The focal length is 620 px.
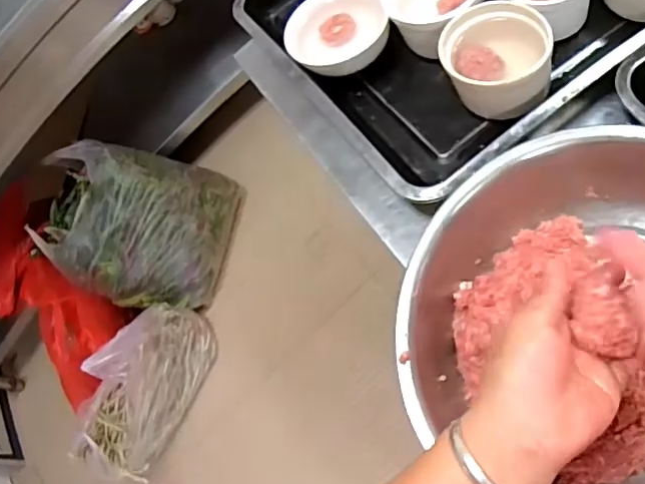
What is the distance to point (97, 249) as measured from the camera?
1.416 m

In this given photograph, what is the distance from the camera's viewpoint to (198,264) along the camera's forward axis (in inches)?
59.46

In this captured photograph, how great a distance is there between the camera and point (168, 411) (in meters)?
1.446

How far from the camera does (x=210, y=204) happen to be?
1.536 m

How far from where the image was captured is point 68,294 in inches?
57.41

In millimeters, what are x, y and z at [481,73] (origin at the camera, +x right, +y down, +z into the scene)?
(131, -150, 517)

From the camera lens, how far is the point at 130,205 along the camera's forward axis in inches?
56.76

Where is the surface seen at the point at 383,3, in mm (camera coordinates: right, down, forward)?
(45, -232, 570)

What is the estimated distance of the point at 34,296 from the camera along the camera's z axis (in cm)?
137.4

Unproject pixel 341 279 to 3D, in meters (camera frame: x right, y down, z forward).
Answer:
(0.048, 0.094, 1.554)

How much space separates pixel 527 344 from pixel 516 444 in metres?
0.050

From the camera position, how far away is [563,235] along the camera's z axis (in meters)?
0.475

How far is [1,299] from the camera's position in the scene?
5.321ft
